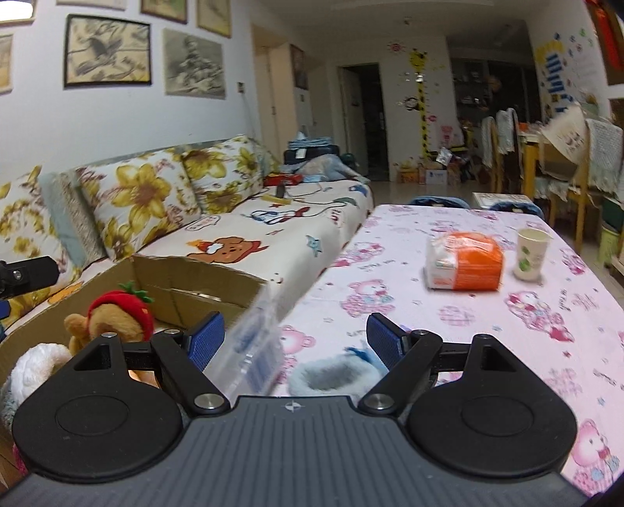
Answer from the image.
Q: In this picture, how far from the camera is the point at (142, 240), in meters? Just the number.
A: 0.794
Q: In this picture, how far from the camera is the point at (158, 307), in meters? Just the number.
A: 0.269
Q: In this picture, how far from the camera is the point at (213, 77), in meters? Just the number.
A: 1.454
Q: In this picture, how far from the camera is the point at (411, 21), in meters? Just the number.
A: 2.328
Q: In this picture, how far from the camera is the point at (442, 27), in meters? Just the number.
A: 2.336
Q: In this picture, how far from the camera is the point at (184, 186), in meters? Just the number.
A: 1.004
